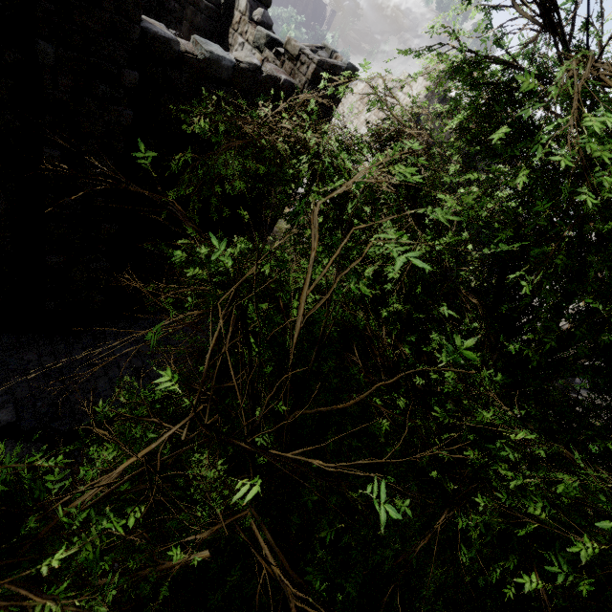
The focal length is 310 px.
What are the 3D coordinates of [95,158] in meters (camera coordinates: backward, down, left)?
(-6.10, -2.94, 4.20)

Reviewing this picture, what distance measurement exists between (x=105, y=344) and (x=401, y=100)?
2095cm

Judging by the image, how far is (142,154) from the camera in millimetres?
2312

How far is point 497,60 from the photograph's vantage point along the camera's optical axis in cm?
253

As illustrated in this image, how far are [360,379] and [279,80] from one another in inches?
302

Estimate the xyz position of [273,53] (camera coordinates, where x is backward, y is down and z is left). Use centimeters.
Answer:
(-847, -700, 89)

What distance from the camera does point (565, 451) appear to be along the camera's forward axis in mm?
2480

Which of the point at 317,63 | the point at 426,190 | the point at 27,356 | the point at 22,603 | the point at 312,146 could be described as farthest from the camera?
the point at 27,356

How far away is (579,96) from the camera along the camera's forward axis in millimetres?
1545

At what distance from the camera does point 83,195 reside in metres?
6.52

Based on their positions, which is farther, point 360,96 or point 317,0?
point 317,0

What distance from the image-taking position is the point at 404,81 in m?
19.0

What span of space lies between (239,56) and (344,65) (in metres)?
2.58

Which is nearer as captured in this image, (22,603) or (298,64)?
(22,603)

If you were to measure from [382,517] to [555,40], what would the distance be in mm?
3110

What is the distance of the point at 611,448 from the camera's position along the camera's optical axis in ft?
8.48

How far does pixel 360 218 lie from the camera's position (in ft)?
15.3

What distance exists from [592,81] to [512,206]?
2.73 m

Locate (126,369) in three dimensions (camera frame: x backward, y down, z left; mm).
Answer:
(-9273, 1927, 5434)

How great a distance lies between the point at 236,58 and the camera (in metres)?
6.71

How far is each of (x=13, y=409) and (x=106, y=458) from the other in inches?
328

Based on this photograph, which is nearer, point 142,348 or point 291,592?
point 291,592

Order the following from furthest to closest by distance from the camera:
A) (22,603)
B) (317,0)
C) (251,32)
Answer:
(317,0), (251,32), (22,603)
